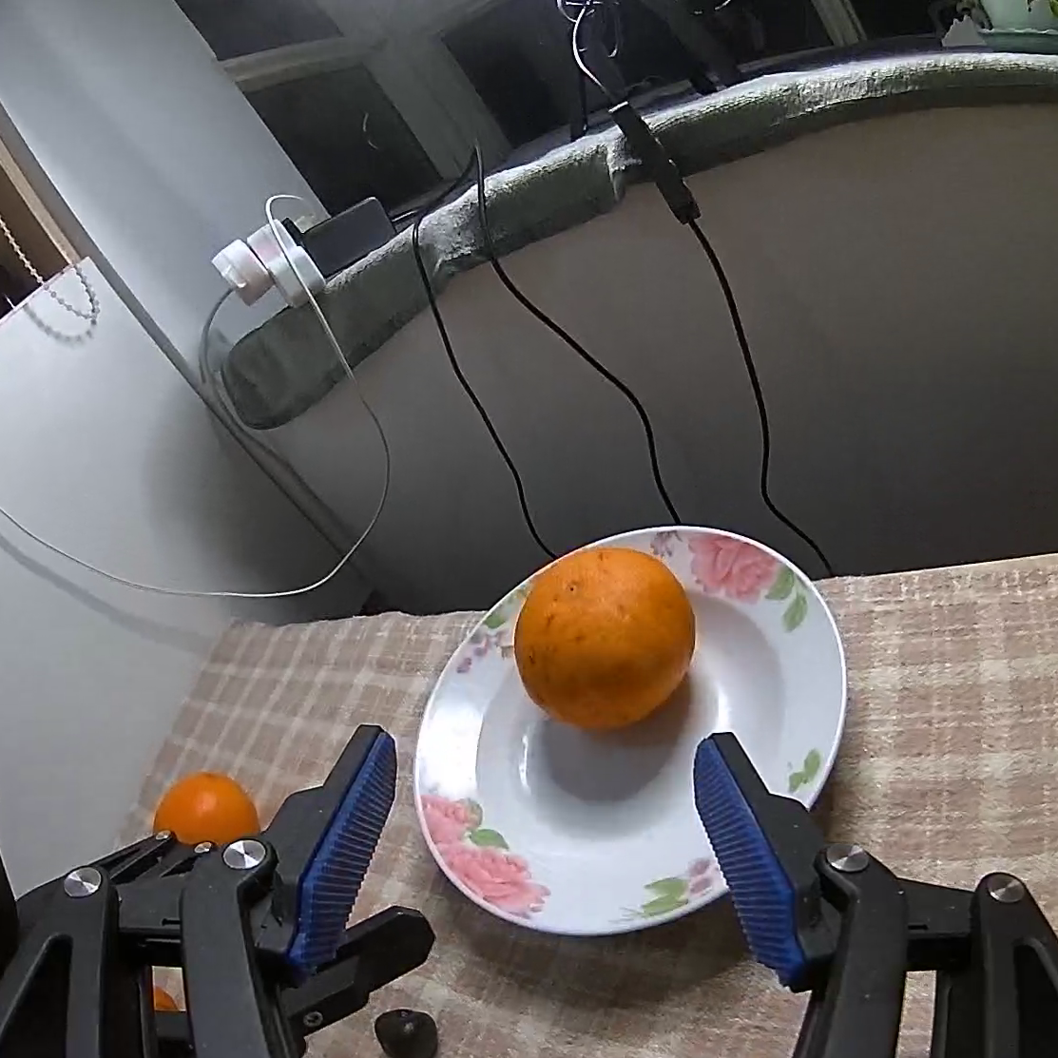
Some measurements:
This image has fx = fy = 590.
If the small dark fruit near (406, 1035) slides right in the image, does the sideways gap between it and the orange near (607, 619) get smaller?

yes

If the robot finishes with the orange near (607, 619) and moves on to the small dark fruit near (406, 1035), is its sideways motion in the image to the right or left?

left

Trimming the image from the bottom edge upward, which of the orange near (607, 619) or the small dark fruit near (406, 1035) stays visible longer?

the orange

